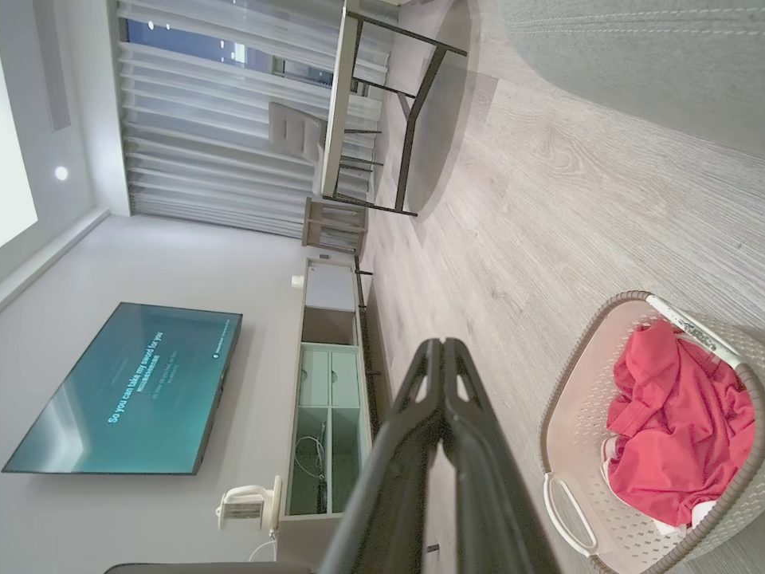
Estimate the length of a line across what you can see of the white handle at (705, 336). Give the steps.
Physical span ≈ 10.0 cm
Endpoints: (649, 295), (741, 363)
Span in pixels = √((741 − 649)² + (363 − 295)²) = 114 px
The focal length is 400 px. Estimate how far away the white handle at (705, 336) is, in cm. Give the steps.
Distance from the camera = focal length × physical span / span in pixels = 400 × 10.0 / 114 = 35.1 cm
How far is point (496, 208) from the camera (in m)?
1.14
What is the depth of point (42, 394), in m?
2.23
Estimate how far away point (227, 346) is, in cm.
279.1
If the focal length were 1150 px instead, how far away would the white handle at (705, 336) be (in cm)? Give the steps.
Distance from the camera = focal length × physical span / span in pixels = 1150 × 10.0 / 114 = 100.9 cm
